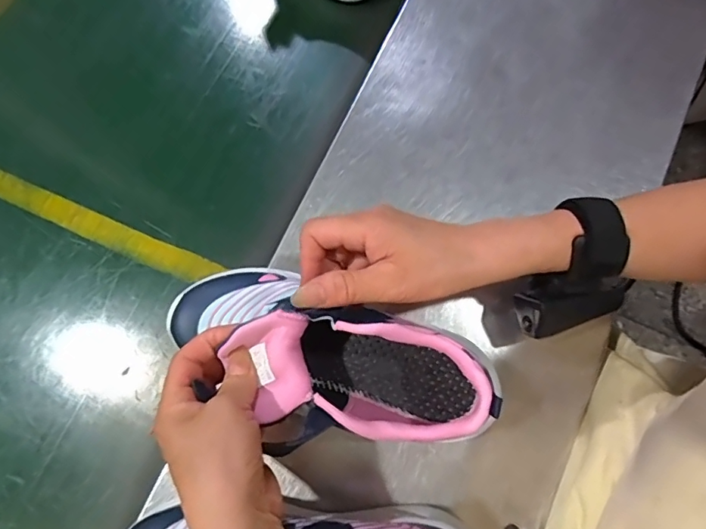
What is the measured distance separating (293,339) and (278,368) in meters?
0.020

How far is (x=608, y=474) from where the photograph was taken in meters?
0.335

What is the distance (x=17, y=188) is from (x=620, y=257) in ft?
1.556

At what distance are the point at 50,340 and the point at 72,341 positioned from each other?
0.017 metres

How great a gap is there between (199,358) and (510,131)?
319mm

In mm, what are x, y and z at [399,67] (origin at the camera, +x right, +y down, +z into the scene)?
(41, -176, 442)

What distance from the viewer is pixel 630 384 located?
375mm

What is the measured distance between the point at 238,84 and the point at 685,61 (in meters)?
0.405

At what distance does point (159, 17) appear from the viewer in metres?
0.481

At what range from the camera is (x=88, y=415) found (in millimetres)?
397

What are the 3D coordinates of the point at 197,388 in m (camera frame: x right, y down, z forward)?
(-0.093, 0.074, 0.295)

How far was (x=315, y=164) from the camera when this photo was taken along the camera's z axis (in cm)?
45.2

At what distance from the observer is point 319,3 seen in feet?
1.626

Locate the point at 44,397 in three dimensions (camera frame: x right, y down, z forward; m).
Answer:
(-0.246, 0.106, 0.395)

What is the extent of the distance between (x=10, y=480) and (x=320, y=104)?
0.403 m

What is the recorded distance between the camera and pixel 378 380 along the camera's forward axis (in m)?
0.361

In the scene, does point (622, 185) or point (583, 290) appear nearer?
point (583, 290)

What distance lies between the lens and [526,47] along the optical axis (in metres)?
0.448

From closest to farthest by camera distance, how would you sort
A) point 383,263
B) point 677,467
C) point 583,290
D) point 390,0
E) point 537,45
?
1. point 677,467
2. point 383,263
3. point 583,290
4. point 537,45
5. point 390,0

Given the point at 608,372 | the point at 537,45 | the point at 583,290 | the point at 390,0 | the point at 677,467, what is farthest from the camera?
the point at 390,0

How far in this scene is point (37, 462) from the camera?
0.388 metres

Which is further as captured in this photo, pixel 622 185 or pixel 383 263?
pixel 622 185
